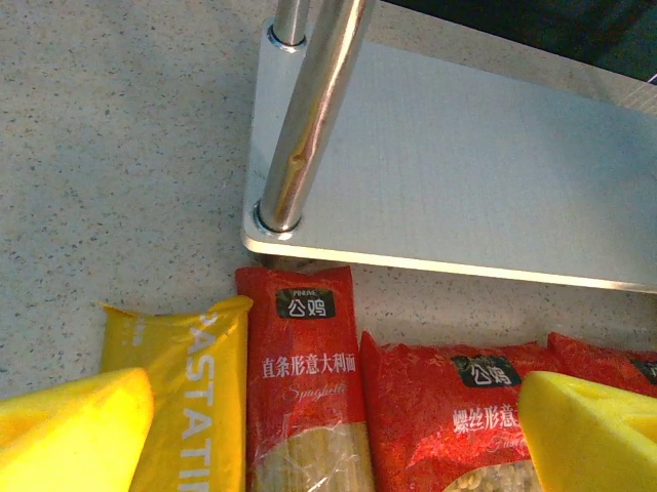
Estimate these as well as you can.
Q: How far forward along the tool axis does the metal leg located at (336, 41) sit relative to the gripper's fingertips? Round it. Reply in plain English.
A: Measured along the approach axis, the fingertips are short of the metal leg located at (336, 41) by 9 cm.
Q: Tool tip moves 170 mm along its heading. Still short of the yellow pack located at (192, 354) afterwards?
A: no
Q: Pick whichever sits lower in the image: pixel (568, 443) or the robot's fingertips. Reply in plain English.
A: Pixel (568, 443) is lower in the image.
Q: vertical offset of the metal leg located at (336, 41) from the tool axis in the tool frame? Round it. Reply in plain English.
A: The TCP, moving up or down in the gripper frame to center on the metal leg located at (336, 41), needs to go 7 cm up.
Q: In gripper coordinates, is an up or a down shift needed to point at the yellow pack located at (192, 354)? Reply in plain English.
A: For pointing at the yellow pack located at (192, 354), the required vertical shift in the tool frame is down.
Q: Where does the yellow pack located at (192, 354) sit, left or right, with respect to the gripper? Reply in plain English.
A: From the hand's current position, the yellow pack located at (192, 354) is to the left.
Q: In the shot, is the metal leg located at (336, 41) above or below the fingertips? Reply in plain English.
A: The metal leg located at (336, 41) appears above the fingertips in the shot.
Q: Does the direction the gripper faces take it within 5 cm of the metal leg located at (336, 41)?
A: no
